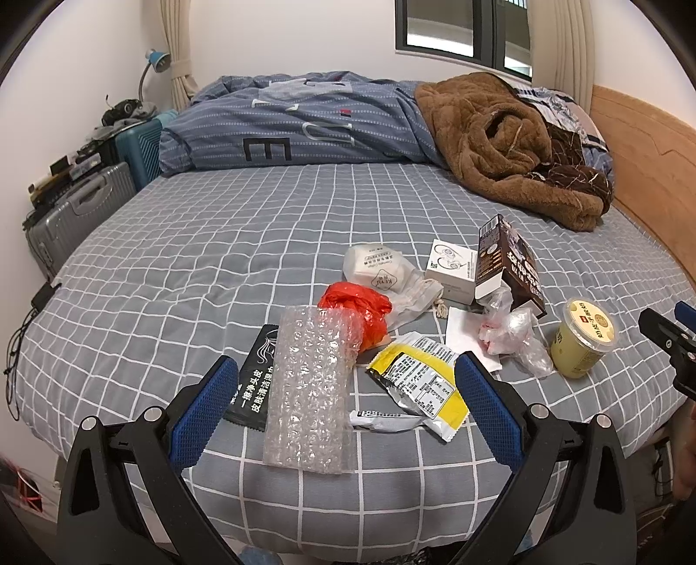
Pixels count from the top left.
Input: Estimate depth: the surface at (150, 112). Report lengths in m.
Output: 0.73 m
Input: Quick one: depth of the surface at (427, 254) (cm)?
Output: 40 cm
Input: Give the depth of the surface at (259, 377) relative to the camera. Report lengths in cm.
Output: 24 cm
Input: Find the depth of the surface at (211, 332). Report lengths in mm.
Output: 278 mm
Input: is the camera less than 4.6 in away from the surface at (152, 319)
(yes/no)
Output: No
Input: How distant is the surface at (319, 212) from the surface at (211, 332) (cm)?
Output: 33 cm
